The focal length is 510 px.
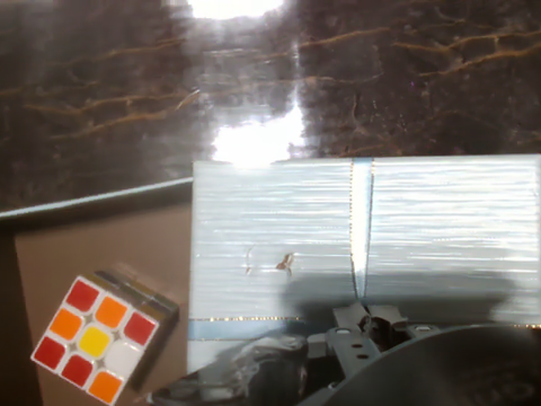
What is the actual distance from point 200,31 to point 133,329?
0.204 metres

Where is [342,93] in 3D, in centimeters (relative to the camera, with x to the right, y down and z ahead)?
(5.0, -7.6, 35.4)

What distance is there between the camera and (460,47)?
0.354 metres

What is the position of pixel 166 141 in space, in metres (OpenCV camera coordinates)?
(-0.072, -0.043, 0.355)

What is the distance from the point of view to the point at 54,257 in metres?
0.350

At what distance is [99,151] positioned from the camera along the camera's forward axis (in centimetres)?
35.5

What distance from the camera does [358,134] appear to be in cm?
35.3

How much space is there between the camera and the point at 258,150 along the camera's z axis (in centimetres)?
35.4

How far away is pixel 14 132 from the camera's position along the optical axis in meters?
0.356

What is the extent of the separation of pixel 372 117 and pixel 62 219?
22.1cm

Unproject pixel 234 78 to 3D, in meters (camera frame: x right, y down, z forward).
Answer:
(-0.025, -0.086, 0.355)

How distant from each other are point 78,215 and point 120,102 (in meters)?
0.083

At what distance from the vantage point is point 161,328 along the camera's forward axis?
0.327m

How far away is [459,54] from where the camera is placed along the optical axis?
1.161 feet

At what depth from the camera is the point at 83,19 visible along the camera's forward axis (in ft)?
1.176

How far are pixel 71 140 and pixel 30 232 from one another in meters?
0.069

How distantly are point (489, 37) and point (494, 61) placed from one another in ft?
0.055

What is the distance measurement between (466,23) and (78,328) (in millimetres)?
320
